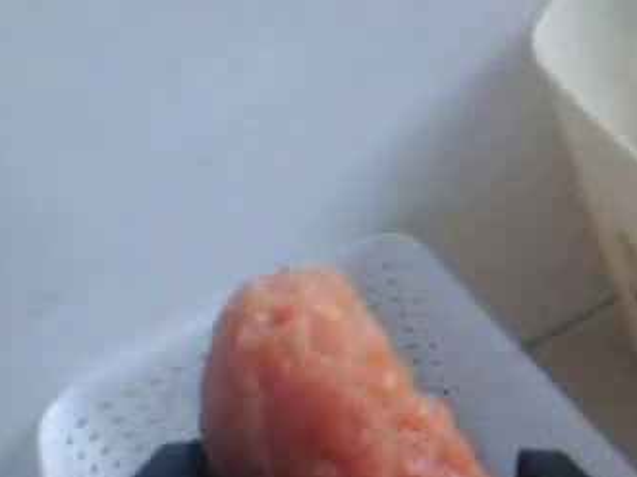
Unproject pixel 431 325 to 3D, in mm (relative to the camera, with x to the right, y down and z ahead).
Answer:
(41, 32, 345)

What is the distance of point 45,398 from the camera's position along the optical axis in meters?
0.33

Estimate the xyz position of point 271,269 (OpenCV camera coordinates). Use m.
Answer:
(-0.017, 0.011, 0.339)

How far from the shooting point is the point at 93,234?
0.31 m

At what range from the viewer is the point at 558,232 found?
37.6 cm

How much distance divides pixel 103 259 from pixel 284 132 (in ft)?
0.24

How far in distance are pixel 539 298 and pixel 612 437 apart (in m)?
0.07

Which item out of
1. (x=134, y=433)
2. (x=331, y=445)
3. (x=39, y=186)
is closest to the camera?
(x=331, y=445)

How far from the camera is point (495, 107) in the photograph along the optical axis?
340 millimetres

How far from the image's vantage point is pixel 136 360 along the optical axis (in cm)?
33.3

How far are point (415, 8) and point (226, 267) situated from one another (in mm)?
108

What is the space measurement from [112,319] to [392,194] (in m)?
0.11

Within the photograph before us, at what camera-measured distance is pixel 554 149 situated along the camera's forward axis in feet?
1.17

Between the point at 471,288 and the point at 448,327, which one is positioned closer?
the point at 448,327

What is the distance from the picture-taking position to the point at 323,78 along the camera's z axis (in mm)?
311

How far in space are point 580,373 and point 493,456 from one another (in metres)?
0.06

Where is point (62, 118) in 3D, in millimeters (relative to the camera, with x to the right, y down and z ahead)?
(-76, -35, 287)

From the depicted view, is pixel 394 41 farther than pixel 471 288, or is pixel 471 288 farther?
pixel 471 288

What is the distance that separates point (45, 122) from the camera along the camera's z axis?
286 mm

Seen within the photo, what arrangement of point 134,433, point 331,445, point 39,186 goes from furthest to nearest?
point 134,433
point 39,186
point 331,445

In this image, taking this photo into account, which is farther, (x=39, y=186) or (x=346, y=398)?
(x=39, y=186)

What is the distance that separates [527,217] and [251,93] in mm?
126

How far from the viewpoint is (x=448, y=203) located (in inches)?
13.86
